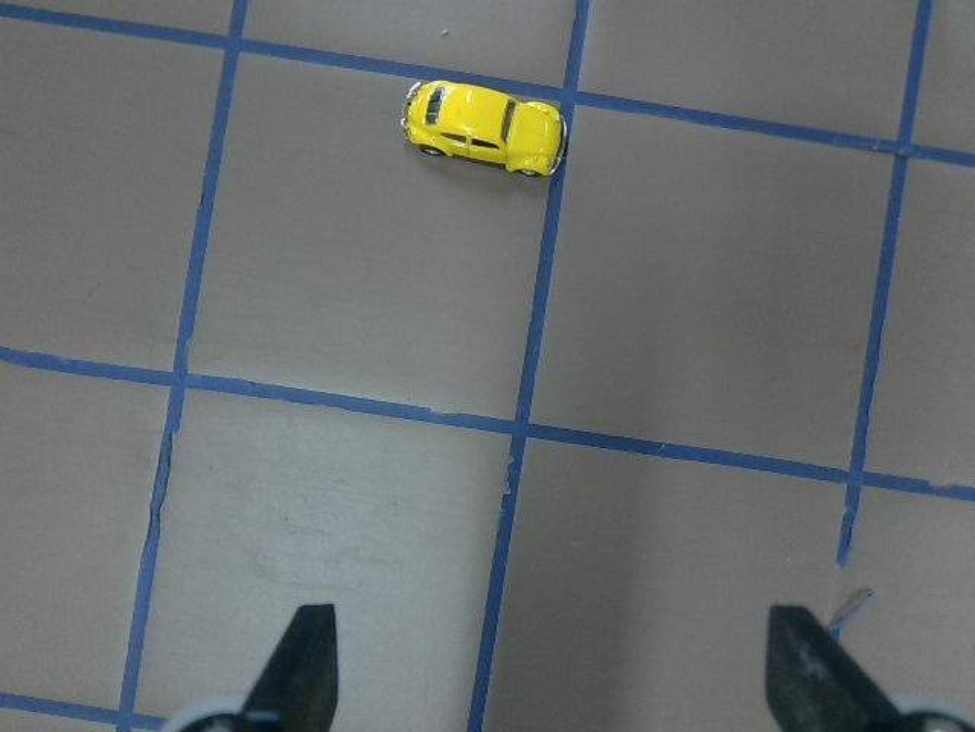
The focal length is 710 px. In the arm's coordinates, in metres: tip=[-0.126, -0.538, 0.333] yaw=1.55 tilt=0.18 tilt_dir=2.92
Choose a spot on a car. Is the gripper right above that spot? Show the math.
Car: pixel (454, 121)
Going straight down, the gripper lands at: (497, 482)
Error right in the image ≈ -0.025 m
Error up in the image ≈ 0.240 m
Image right, in the arm's axes = (cos(yaw), sin(yaw)) = (cos(1.55), sin(1.55)) = (0.021, 1.000)
Image up, in the arm's axes = (-sin(yaw), cos(yaw)) = (-1.000, 0.021)
Move = error right × image right + error up × image up = -0.025 × (0.021, 1.000) + 0.240 × (-1.000, 0.021) = (-0.241, -0.020) m
Target = tip + move = (-0.126, -0.538) + (-0.241, -0.020) = (-0.367, -0.558) m
Length of the move = √((-0.241)² + (-0.020)²) = 0.242 m
Lined up (within 0.02 m)? 0.242 ≥ 0.02, so no
